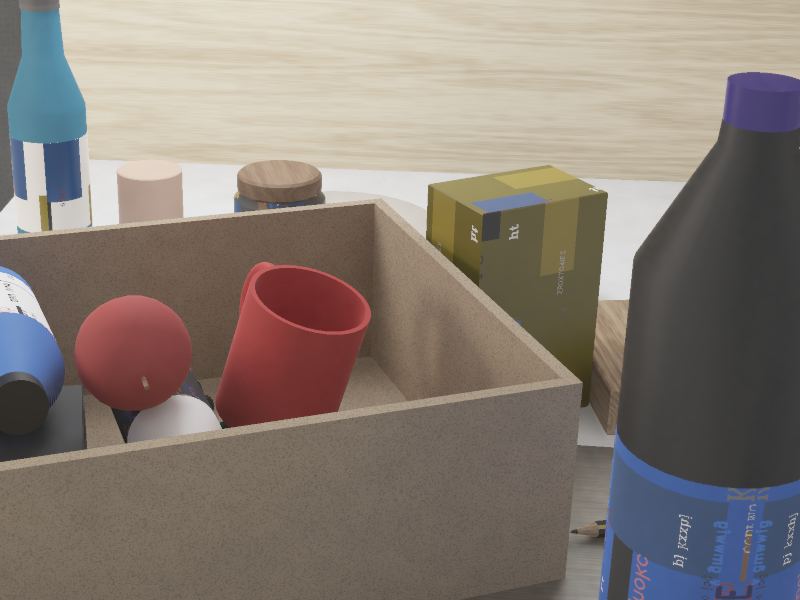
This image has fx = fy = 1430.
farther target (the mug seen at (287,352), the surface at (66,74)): surface at (66,74)
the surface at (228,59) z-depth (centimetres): 139.8
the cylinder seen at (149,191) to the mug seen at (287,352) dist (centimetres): 43.4
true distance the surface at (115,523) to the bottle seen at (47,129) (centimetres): 51.2
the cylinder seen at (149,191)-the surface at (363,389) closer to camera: surface at (363,389)
